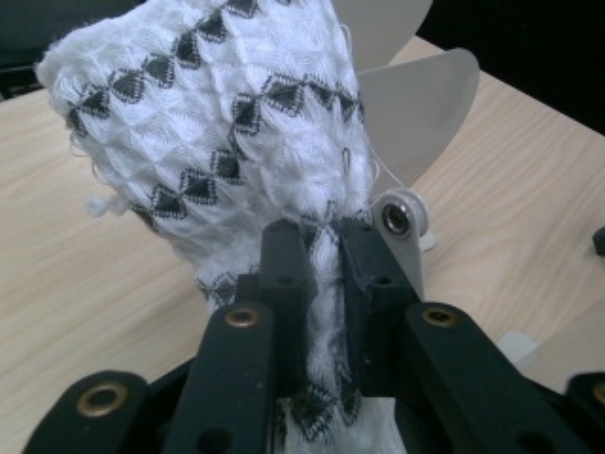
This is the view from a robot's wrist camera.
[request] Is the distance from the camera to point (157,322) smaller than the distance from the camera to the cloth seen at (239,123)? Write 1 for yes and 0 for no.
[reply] 0
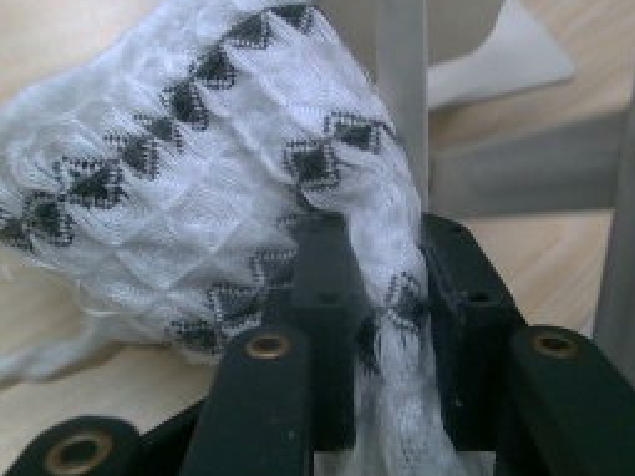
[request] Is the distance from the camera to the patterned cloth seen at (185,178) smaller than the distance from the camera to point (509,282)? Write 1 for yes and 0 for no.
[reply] 1
